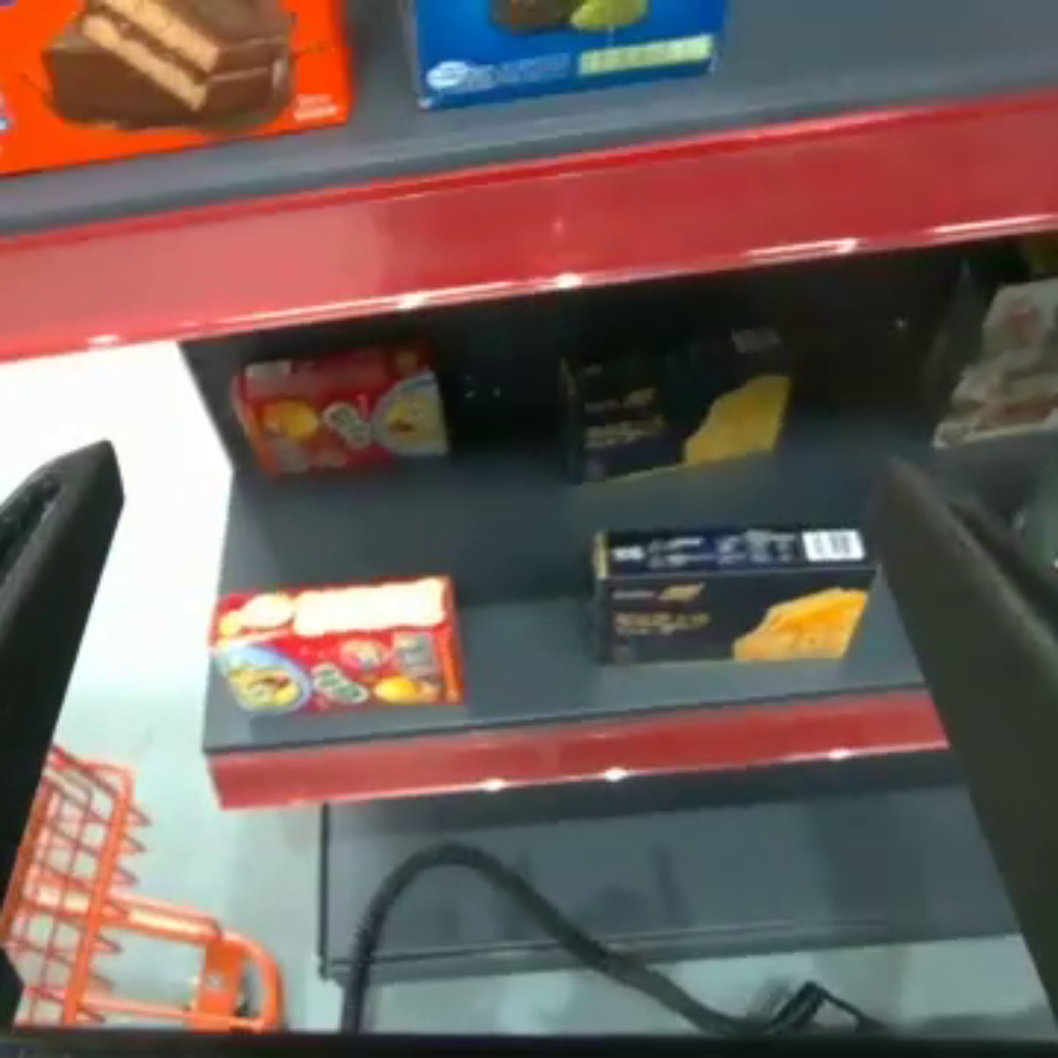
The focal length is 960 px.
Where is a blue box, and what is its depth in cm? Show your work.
Location: (498, 48)
Endpoints: (415, 54), (715, 54)
Apparent size = 715 − 415 = 300 px
Physical size ≈ 9.5 cm
Distance from the camera = focal length × physical size ÷ apparent size = 960 × 9.5 ÷ 300 = 30.4 cm
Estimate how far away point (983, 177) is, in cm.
29.0
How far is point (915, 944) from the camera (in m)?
0.905
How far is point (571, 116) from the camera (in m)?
0.301
